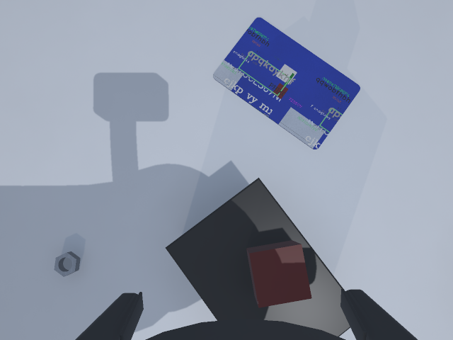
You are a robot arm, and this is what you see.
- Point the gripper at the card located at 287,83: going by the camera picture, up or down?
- up
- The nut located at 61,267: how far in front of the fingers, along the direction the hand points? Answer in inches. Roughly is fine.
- 3 inches
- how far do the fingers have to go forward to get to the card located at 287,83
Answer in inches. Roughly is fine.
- 5 inches
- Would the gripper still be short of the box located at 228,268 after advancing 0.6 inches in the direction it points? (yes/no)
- yes
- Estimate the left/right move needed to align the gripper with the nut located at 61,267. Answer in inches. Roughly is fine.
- 4 inches left
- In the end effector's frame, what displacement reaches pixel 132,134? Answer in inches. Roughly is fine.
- 3 inches left, 2 inches up, 5 inches forward
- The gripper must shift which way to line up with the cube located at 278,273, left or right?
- right
